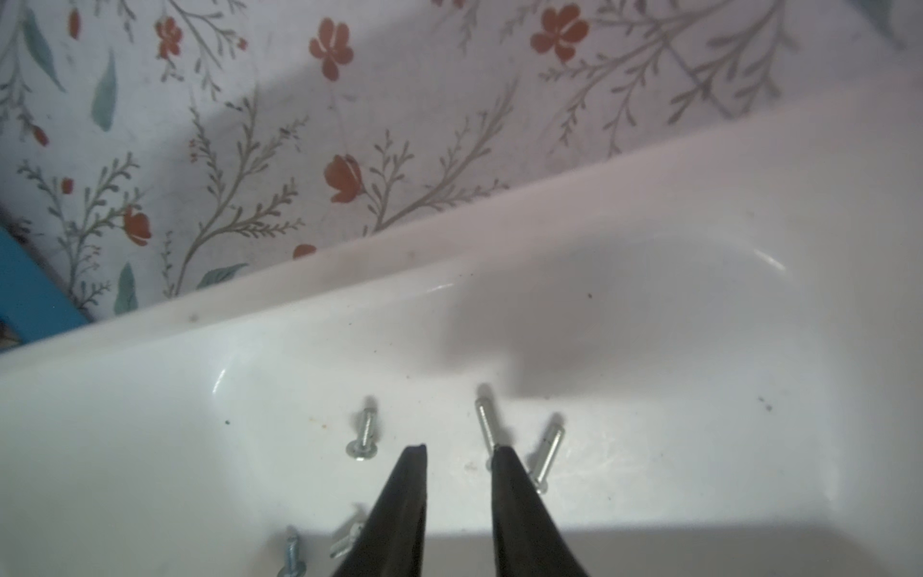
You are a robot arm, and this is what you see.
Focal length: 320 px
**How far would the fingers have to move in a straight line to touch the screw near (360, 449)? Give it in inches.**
2

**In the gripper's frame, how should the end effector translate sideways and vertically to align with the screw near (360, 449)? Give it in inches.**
left: 2 / down: 1

